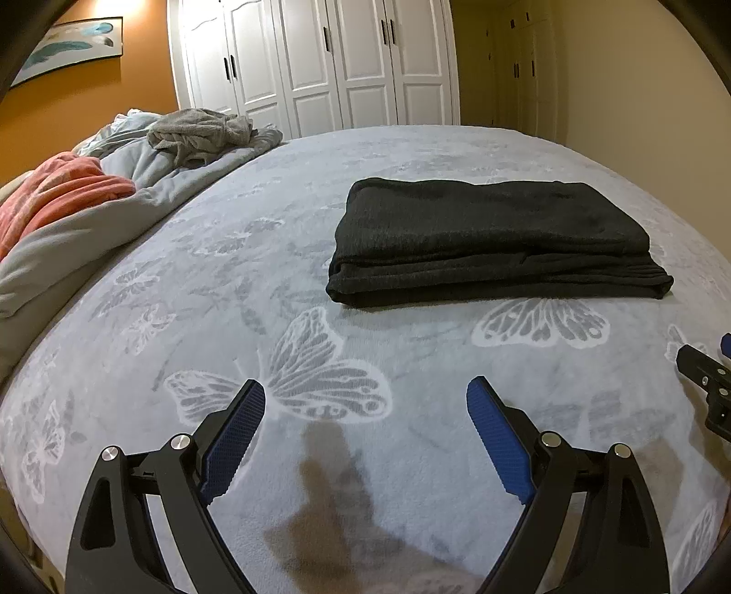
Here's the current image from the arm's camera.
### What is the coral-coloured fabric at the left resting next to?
The coral-coloured fabric is next to rumpled grey bedding.

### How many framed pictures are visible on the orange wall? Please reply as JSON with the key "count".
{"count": 1}

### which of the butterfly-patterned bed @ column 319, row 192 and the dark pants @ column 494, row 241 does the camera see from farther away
butterfly-patterned bed

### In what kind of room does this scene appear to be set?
A bedroom

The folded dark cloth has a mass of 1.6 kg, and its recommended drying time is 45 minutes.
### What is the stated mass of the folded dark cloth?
The stated mass of the folded dark cloth is 1.6 kg.

